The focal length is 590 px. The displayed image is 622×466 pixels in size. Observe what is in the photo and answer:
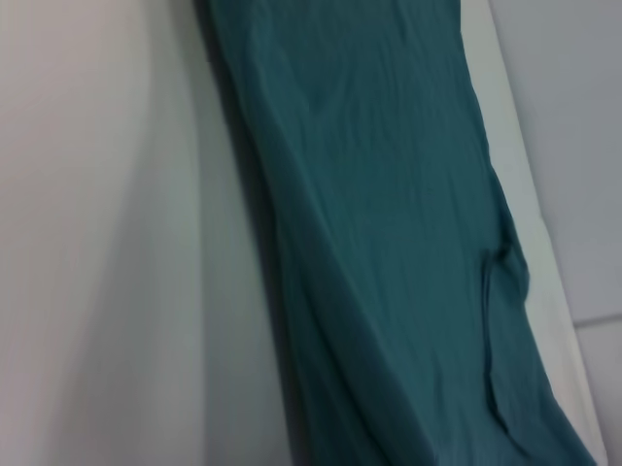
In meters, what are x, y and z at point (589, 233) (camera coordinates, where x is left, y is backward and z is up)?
(-0.423, -0.888, 0.005)

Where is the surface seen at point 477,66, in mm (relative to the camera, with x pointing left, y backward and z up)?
(-240, -826, 237)

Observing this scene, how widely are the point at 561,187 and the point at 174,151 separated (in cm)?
82.8

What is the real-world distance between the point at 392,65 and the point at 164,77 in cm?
29.6

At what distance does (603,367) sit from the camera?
836mm

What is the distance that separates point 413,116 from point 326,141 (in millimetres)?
182

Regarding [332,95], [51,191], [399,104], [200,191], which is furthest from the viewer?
[399,104]

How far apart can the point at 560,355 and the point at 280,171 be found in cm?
58.2

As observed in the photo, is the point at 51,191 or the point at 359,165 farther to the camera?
the point at 359,165

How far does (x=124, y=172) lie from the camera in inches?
8.32

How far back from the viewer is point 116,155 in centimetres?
21.0

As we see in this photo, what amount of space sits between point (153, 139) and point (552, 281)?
29.14 inches

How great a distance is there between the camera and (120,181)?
208 mm

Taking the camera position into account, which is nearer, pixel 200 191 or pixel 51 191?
pixel 51 191

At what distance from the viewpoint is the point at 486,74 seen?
87.0 centimetres

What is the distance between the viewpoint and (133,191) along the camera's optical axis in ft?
0.70

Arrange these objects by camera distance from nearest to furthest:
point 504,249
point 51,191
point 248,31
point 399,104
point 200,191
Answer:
1. point 51,191
2. point 200,191
3. point 248,31
4. point 399,104
5. point 504,249

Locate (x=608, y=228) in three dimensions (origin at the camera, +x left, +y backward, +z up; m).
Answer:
(-0.445, -0.874, 0.012)

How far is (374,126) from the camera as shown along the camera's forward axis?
0.42 meters

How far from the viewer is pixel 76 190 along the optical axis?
0.19 meters

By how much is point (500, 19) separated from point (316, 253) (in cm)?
94.0

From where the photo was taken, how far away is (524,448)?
49.3 centimetres

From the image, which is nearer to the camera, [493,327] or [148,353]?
[148,353]
